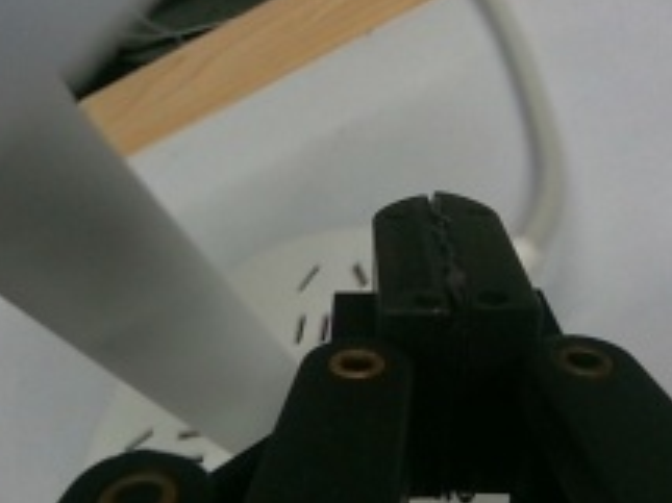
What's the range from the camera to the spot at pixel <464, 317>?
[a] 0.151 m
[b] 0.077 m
[b] 0.077 m
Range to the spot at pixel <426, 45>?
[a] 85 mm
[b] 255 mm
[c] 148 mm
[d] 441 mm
[b] 255 mm
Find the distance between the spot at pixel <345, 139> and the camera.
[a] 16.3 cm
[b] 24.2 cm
[b] 24.2 cm
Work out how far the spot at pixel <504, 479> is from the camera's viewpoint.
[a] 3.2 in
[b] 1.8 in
[a] 3.2 in
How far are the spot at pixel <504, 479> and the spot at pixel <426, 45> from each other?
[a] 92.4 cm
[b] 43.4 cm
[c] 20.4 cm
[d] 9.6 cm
[c] 20.4 cm
